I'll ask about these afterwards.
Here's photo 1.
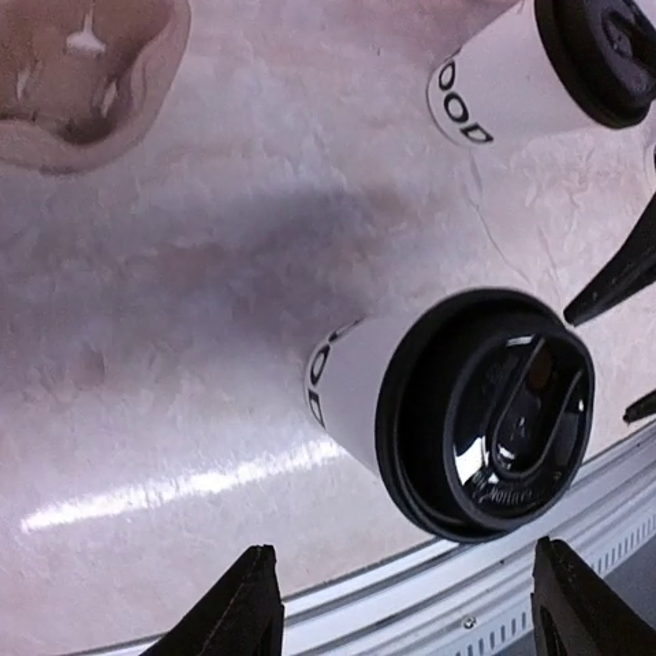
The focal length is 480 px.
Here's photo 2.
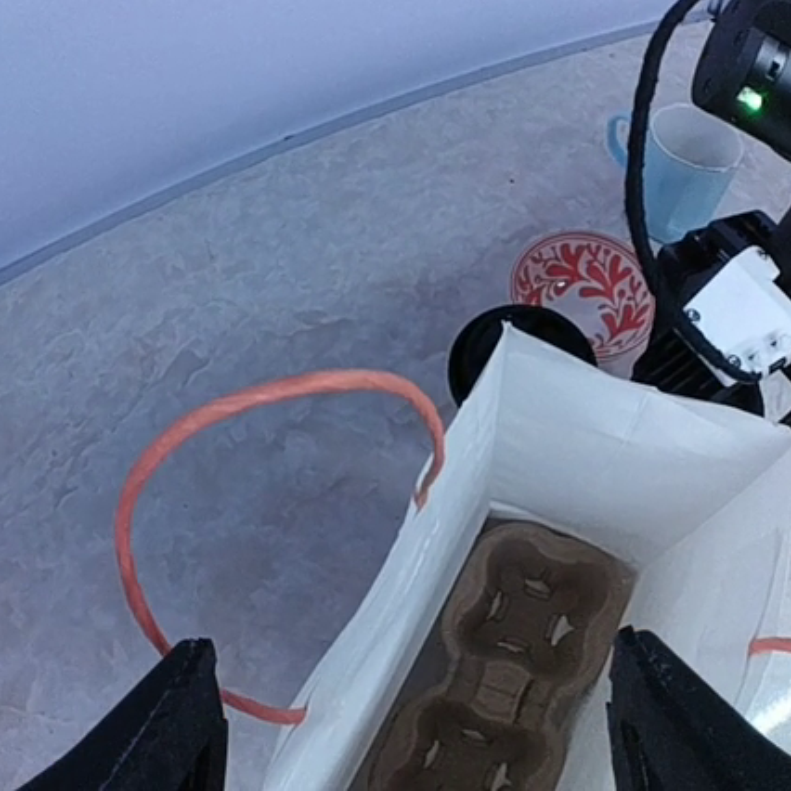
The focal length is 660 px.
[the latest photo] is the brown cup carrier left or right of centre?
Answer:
right
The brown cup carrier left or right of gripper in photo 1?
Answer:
left
